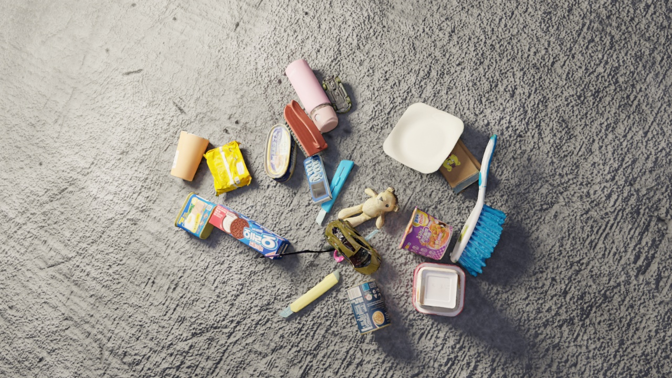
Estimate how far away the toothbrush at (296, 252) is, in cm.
118.2
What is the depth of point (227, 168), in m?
1.26
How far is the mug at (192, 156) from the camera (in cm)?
130.3
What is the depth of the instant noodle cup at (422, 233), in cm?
111.0
